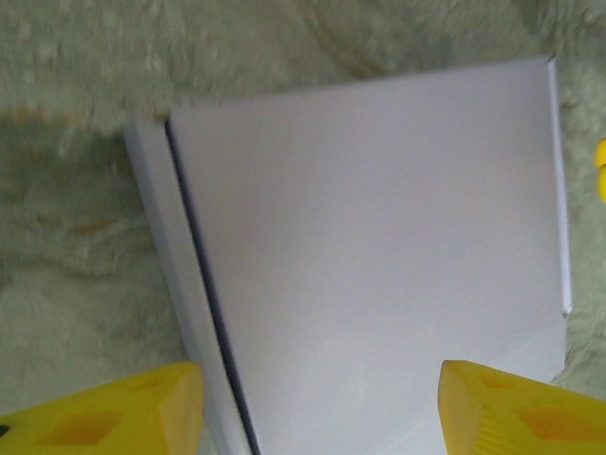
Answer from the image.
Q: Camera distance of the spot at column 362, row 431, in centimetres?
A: about 16.2cm
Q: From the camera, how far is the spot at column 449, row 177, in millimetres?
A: about 176mm
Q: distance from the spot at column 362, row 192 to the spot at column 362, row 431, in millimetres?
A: about 92mm
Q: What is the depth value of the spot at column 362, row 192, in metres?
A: about 0.152m
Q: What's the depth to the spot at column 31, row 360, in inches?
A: about 5.4in
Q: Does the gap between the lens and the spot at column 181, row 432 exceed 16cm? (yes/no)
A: no
